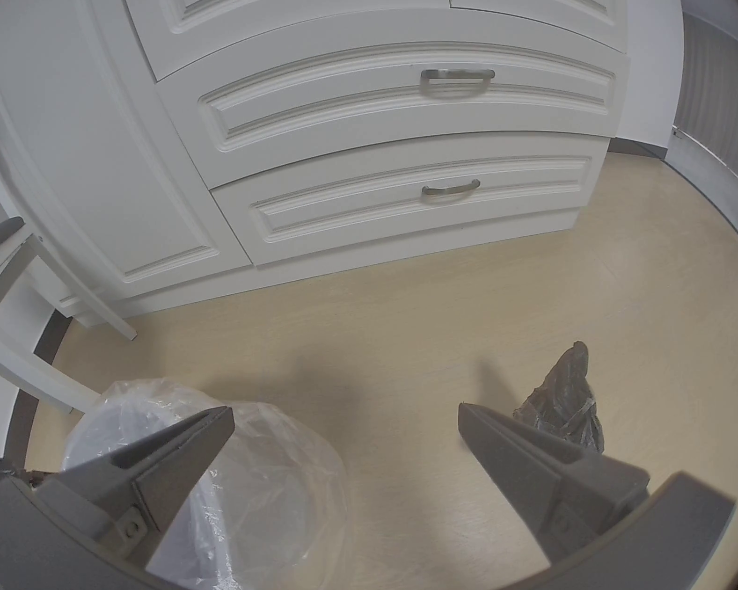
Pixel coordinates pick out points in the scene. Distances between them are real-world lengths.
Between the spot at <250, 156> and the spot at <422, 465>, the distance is 50 centimetres.
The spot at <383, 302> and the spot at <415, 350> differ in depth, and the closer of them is the spot at <415, 350>.
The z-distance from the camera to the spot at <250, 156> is 30 centimetres.
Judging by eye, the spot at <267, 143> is 29 centimetres from the camera.
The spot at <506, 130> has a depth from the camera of 32 centimetres.
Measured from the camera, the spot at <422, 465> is 29 centimetres away.
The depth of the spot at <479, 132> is 32 centimetres.
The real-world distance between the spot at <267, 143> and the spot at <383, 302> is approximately 34 centimetres.
